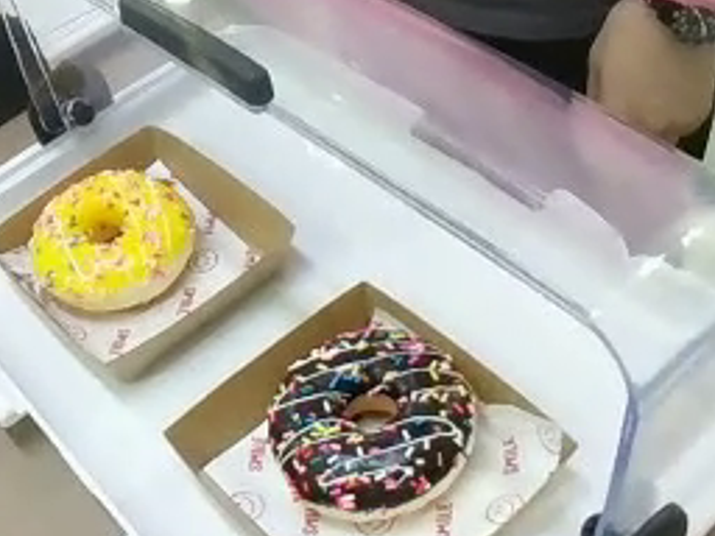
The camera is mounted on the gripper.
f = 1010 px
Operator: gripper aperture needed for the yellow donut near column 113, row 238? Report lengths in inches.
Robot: Around 3.6 inches across.
